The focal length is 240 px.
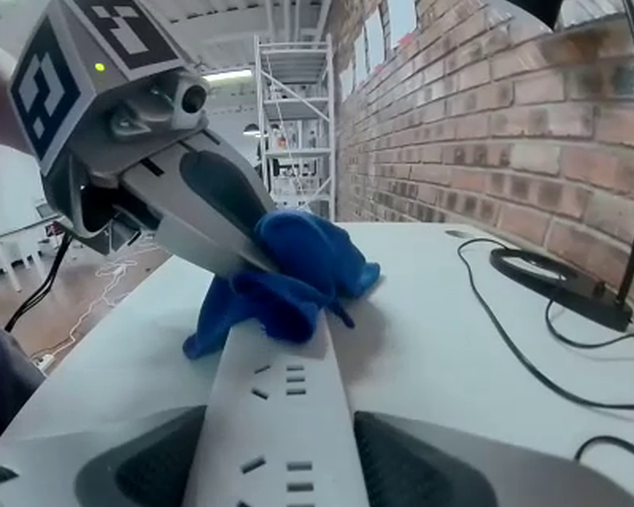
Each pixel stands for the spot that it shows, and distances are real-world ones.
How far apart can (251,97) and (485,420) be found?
4803mm

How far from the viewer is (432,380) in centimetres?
12.9

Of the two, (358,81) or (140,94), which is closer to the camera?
(140,94)

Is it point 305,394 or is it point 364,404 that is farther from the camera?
point 364,404

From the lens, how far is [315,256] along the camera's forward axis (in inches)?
5.21

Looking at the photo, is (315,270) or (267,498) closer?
(267,498)

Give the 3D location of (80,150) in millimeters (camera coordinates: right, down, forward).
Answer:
(-100, -50, 73)

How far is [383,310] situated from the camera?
0.202 m

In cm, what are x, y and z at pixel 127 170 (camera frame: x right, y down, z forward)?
(-8.6, -4.2, 9.0)

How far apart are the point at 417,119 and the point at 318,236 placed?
830mm

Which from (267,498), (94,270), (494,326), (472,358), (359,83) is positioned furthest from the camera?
(94,270)

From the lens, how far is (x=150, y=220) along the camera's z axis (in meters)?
0.108

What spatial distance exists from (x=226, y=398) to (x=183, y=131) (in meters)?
0.152

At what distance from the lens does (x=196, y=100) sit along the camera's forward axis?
0.121 metres

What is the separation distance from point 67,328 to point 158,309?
1913 millimetres

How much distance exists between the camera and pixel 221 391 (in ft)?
0.296

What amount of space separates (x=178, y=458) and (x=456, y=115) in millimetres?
773

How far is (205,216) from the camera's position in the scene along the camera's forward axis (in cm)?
11.4

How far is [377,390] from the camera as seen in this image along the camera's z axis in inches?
4.86

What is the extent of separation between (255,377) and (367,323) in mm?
111

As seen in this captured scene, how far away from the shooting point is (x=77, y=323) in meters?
1.170

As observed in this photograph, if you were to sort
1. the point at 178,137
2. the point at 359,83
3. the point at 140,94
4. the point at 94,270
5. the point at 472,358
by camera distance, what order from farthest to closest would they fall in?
the point at 94,270 → the point at 359,83 → the point at 472,358 → the point at 178,137 → the point at 140,94

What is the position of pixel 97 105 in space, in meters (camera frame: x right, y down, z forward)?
(-0.092, -0.070, 0.072)
